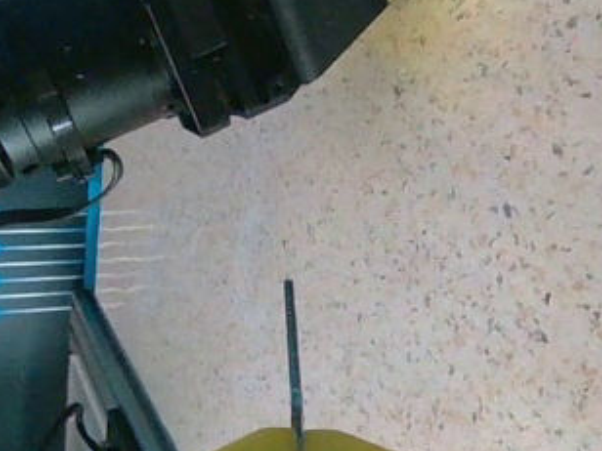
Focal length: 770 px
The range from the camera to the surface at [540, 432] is 22.4 cm.
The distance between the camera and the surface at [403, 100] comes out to 27.9 cm.
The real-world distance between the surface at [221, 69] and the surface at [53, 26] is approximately 5.0 cm.
